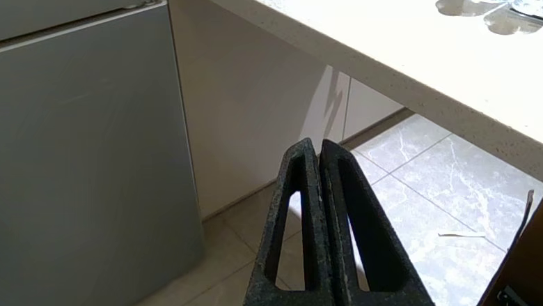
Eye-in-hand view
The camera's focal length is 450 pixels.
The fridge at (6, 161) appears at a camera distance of 782 millimetres.
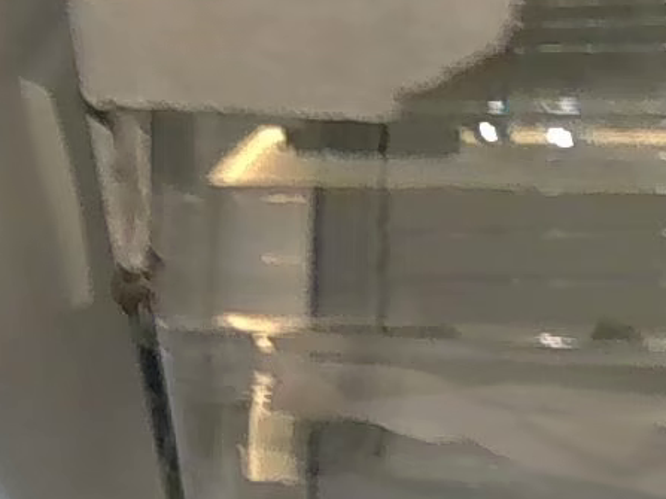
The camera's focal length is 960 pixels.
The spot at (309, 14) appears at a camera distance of 145 millimetres.
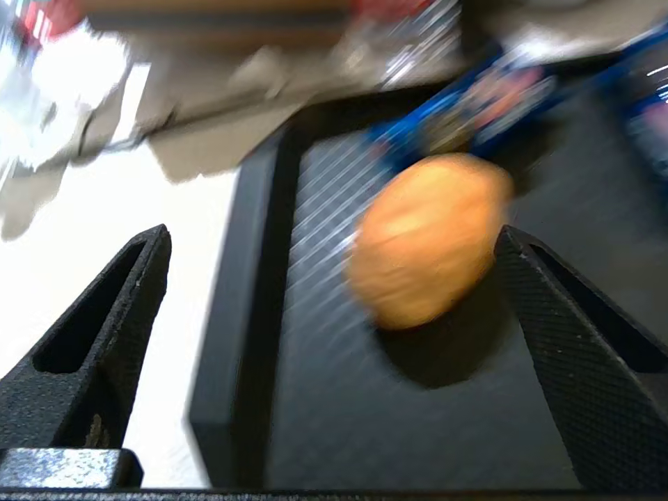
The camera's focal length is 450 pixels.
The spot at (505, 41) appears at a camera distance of 346 millimetres.
